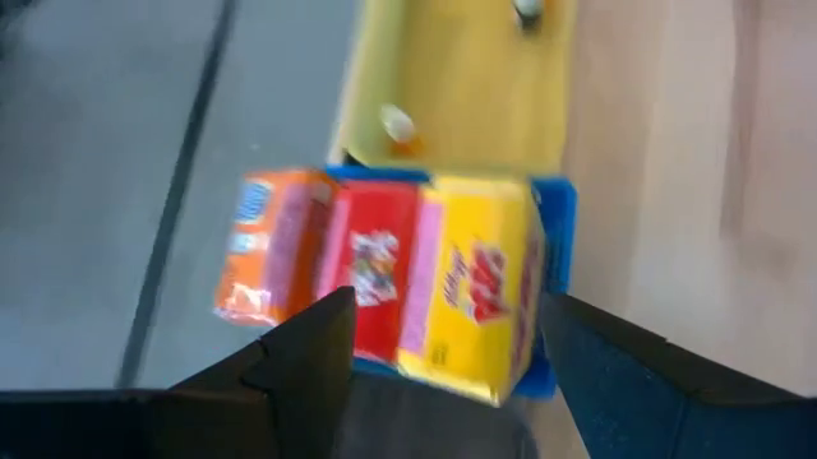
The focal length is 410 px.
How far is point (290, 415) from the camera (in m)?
0.065
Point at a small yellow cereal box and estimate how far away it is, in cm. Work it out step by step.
Pixel: (469, 316)
Edge pixels: (458, 391), (490, 179)
Size in pixels = sqrt((490 - 458)**2 + (391 - 179)**2) = 214 px
Actual size ~ 7.8 cm
Depth = focal length * actual size / size in pixels = 410 * 7.8 / 214 = 14.9 cm
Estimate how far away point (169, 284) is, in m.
1.400
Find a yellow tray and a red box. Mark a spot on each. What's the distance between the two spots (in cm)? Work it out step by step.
Yellow tray: at (447, 63), depth ~ 31.8 cm
Red box: at (370, 236), depth ~ 16.5 cm
Offset in the image plane ~ 14.0 cm
Depth offset = 31.8 - 16.5 = 15.3 cm
Distance = sqrt(offset in the image plane**2 + depth offset**2) = sqrt(14.0**2 + 15.3**2) = 20.7 cm
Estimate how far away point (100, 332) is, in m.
1.468
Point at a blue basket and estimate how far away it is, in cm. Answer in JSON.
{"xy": [554, 189], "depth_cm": 22.3}
